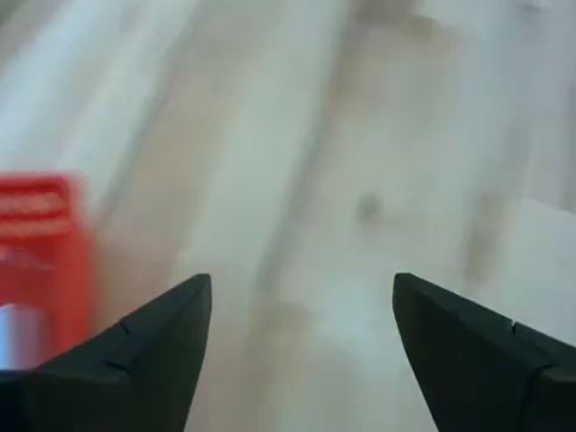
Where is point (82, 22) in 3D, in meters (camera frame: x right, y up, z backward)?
(-0.134, 0.126, -0.246)

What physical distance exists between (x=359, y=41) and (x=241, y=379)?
0.226 metres

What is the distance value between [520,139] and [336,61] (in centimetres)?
13.0

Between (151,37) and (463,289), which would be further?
(151,37)

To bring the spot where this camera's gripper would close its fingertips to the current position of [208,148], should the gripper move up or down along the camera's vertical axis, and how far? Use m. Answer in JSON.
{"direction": "up", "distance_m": 0.061}

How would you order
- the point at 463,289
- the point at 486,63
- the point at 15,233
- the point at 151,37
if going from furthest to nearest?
the point at 486,63
the point at 151,37
the point at 463,289
the point at 15,233

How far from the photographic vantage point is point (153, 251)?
209 mm

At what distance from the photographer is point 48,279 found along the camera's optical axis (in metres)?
0.196

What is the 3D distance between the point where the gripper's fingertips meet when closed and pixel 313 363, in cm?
10.9

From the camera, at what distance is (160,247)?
21.0cm

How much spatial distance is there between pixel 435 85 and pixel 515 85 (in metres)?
0.057

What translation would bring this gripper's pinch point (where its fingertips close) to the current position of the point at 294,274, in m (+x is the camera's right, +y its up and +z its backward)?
(-0.001, -0.012, -0.105)

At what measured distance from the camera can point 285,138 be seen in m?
0.239

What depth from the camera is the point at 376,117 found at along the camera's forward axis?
25.1 centimetres

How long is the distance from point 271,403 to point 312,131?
156 millimetres

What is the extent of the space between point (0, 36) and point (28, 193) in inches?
5.61

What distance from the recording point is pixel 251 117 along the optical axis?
9.46 inches

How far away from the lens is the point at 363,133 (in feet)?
0.807

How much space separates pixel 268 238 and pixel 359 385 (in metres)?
0.091

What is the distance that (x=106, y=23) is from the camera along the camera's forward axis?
0.813 ft

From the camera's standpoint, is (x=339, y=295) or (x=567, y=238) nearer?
(x=339, y=295)

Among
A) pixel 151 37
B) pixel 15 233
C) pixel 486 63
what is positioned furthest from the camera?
pixel 486 63

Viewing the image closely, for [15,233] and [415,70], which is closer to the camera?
[15,233]

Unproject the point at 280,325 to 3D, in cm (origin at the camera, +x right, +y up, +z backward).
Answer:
(-0.4, -5.8, -20.6)

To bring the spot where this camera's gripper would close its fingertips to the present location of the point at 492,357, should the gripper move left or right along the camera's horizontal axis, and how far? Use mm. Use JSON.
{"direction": "right", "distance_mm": 30}

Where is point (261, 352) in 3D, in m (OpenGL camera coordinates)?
(-0.014, -0.071, -0.201)

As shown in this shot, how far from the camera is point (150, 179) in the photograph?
0.221 meters
